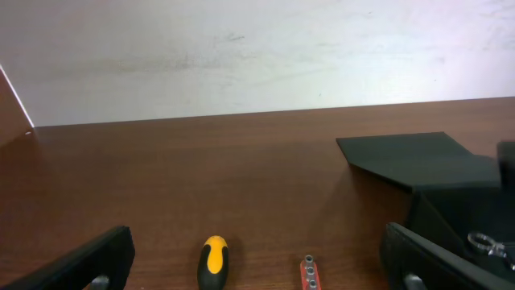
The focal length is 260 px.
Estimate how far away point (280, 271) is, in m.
0.267
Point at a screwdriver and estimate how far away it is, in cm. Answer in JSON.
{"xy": [213, 263], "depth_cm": 24.6}
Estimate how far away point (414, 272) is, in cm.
7.6
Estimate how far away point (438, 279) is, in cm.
6.6
